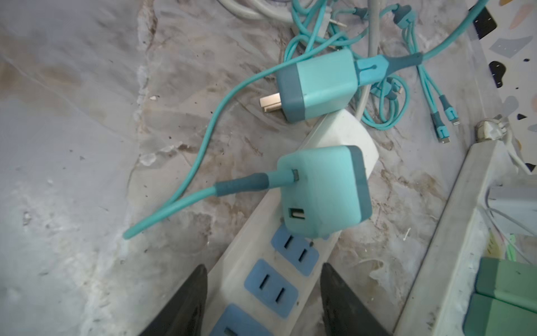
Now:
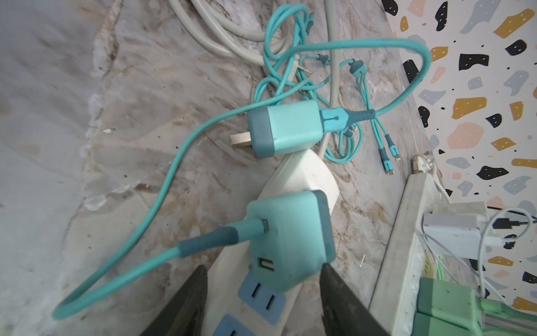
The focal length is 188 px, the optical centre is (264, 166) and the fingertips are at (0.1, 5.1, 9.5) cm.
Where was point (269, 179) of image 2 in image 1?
[301, 143]
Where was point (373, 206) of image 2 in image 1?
[421, 178]
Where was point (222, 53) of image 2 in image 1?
[249, 16]
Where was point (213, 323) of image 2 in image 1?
[248, 265]
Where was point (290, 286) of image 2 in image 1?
[321, 233]
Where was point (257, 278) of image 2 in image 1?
[289, 228]
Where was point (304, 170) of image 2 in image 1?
[338, 131]
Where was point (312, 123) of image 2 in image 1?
[345, 75]
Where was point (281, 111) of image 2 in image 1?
[310, 64]
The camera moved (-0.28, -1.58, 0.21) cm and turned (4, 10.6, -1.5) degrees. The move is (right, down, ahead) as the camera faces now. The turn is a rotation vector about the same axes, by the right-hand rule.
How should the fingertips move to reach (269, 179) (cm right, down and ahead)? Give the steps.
Match in image 1: (301, 143)
Lens distortion: small, but non-square pixels can throw off triangulation
Depth by eye ≈ 15.5 cm
Right of the camera ≈ 0.4 cm
Down from the camera ≈ 0.9 cm
From the fingertips = (right, down, depth) - fingertips = (0.4, 0.9, 15.5) - (0.1, 5.1, 9.5) = (0.3, -4.2, 6.0) cm
Would closing now pinch that exact spot? no
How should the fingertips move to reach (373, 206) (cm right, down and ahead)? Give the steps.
Match in image 1: (421, 178)
Lens distortion: small, but non-square pixels can throw off triangulation
Depth by eye ≈ 25.1 cm
Right of the camera ≈ 14.5 cm
Down from the camera ≈ 5.0 cm
From the fingertips = (right, down, depth) - fingertips = (14.5, 5.0, 25.1) - (0.1, 5.1, 9.5) = (14.4, -0.1, 15.6) cm
Would closing now pinch that exact spot? no
